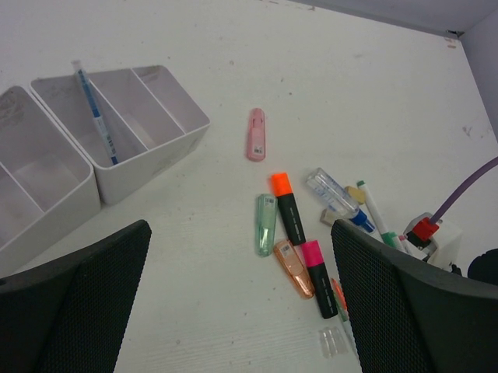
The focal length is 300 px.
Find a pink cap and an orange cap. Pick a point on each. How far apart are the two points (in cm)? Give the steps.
Pink cap: pixel (312, 252), depth ≈ 42.1 cm
Orange cap: pixel (281, 183), depth ≈ 43.5 cm
Difference across the image ≈ 10.5 cm
Depth difference = 43.5 - 42.1 = 1.4 cm
Straight-line distance = √(difference across the image² + depth difference²) = √(10.5² + 1.4²) = 10.6 cm
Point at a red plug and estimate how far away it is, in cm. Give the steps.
Pixel: (424, 229)
Opposite edges: (418, 222), (432, 235)
Size in pixels = √((432 - 418)² + (235 - 222)²) = 19 px
Physical size ≈ 2.0 cm
Distance = focal length × physical size / size in pixels = 300 × 2.0 / 19 = 31.6 cm
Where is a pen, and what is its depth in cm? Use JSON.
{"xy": [82, 77], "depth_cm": 26.9}
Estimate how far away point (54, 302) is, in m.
0.078
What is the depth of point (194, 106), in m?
0.361
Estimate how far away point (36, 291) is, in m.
0.073
